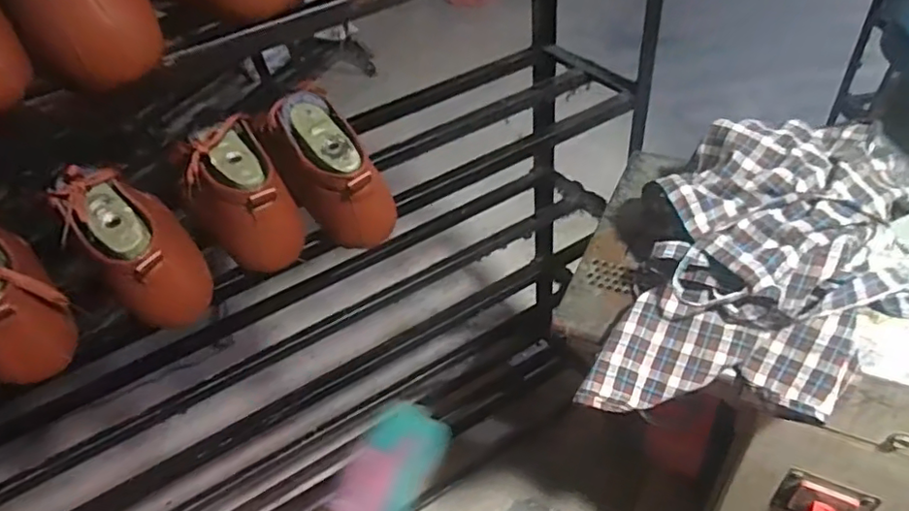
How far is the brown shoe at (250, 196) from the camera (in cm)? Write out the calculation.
Edges: (199, 132), (282, 272)
True size across the view ≈ 16.7 cm
Size in pixels = √((282 − 199)² + (272 − 132)²) = 163 px
Focal length ≈ 590 px
Depth = focal length × true size ÷ size in pixels = 590 × 16.7 ÷ 163 = 60.4 cm
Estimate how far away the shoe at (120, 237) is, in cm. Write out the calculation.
Edges: (69, 166), (198, 324)
True size across the view ≈ 19.5 cm
Size in pixels = √((198 − 69)² + (324 − 166)²) = 204 px
Depth = focal length × true size ÷ size in pixels = 590 × 19.5 ÷ 204 = 56.4 cm
